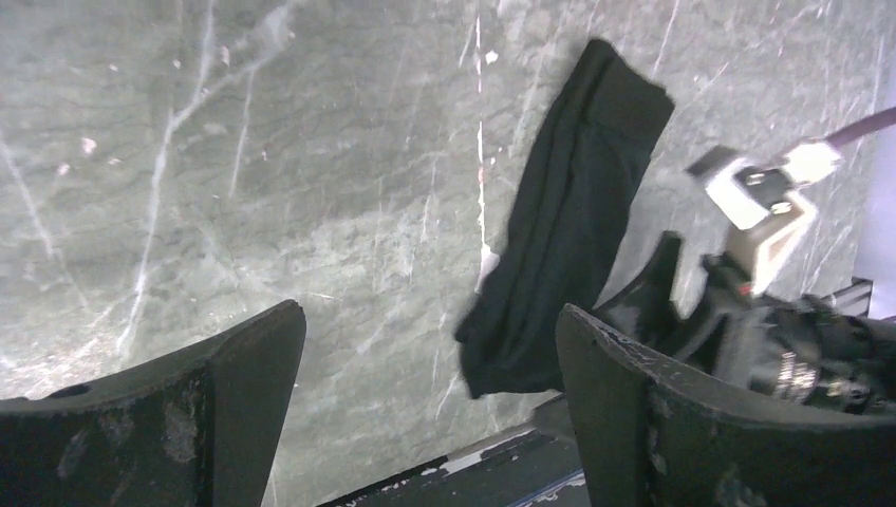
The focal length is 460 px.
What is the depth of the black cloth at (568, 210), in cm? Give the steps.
True size ≈ 24.7 cm
Opposite edges: (496, 392), (627, 65)
Size in pixels = √((627 - 496)² + (392 - 65)²) = 352 px
Depth = focal length · true size / size in pixels = 460 · 24.7 / 352 = 32.3 cm
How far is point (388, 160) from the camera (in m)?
0.250
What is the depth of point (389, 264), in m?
0.263
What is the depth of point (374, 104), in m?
0.240
